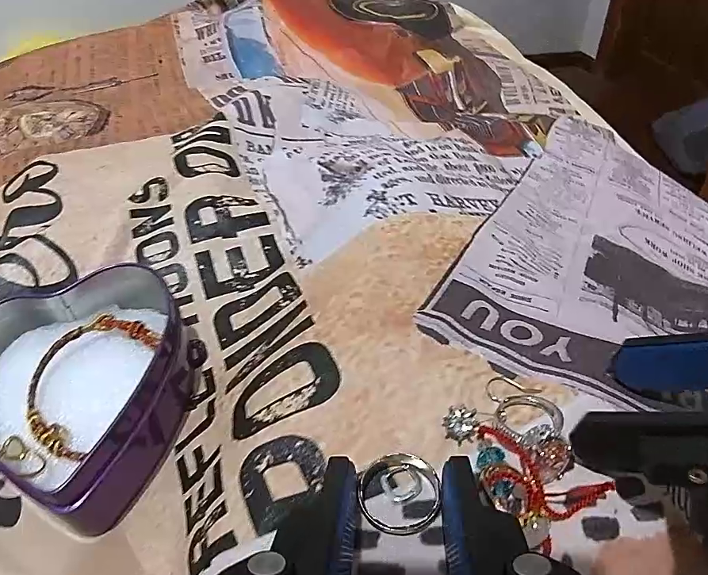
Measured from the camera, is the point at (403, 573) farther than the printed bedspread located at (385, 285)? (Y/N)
N
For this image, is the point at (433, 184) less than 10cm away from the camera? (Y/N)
N
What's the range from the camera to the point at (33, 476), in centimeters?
The camera is 12.6cm from the point at (33, 476).
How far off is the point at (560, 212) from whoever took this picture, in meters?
The camera is 0.267m from the point at (560, 212).
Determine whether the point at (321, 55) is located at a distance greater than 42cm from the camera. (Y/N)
Y
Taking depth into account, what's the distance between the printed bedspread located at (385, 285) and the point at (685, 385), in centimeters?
Somewhere around 11.1cm.
